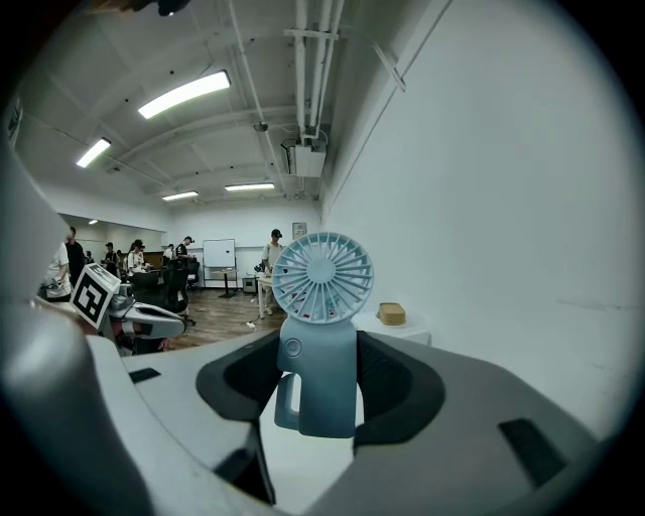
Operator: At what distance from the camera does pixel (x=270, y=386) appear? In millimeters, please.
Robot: About 74 mm.
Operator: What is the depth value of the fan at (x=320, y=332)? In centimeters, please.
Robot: Around 8.6 cm.
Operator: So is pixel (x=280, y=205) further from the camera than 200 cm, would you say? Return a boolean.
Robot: true
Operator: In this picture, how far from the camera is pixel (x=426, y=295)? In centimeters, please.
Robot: Estimated at 60.1 cm.
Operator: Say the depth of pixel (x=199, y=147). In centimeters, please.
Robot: Its depth is about 238.0 cm.
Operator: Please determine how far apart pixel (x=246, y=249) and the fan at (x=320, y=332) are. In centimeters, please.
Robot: approx 553.5 cm
